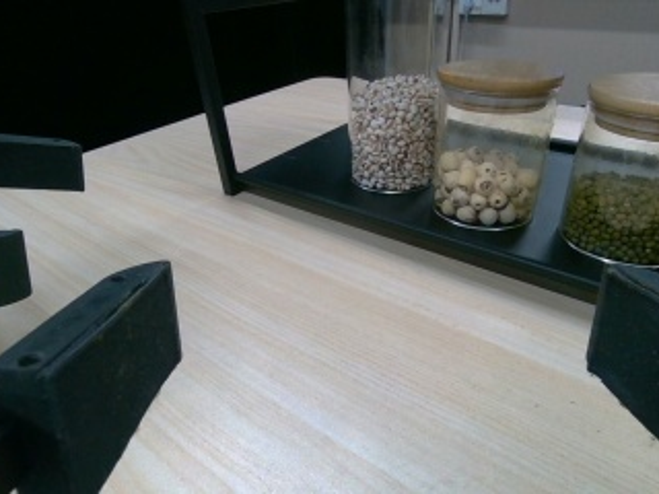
So how far away from us is the green bean jar at 657,169 in this picture, in m? Answer in JSON.
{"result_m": 0.197}
So how far away from us is the point at 530,130 in this picture, in m? Answer in JSON.
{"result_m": 0.237}
So how far away from us is the point at 182,404 in this picture, in m? Answer in JSON.
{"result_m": 0.178}
